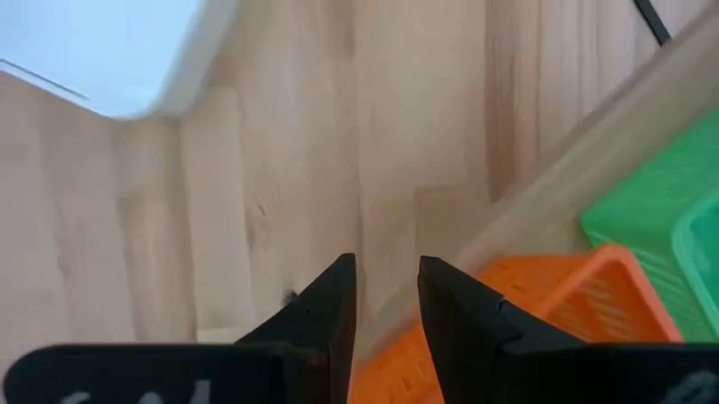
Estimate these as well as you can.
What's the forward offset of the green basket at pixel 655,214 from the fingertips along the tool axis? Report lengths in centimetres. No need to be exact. 3 cm
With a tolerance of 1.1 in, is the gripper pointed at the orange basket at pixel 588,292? no
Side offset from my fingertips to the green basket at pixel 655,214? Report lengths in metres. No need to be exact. 0.10 m right
